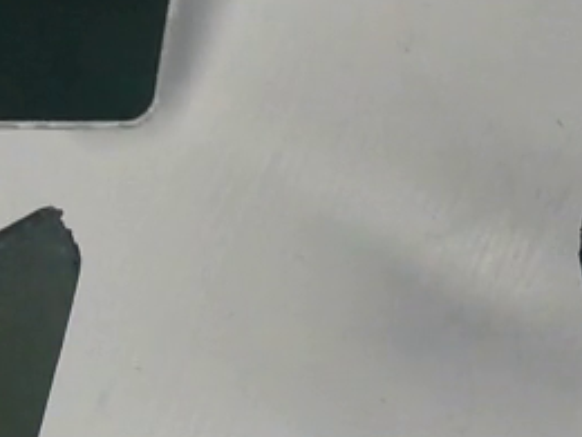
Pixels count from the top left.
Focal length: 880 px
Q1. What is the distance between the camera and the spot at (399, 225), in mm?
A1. 331 mm.

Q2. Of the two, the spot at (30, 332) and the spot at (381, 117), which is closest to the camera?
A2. The spot at (30, 332).

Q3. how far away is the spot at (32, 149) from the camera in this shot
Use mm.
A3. 385 mm.

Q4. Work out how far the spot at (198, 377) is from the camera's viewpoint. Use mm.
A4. 352 mm.

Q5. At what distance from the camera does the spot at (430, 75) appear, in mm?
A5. 331 mm.

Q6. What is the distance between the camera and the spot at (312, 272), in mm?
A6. 340 mm.

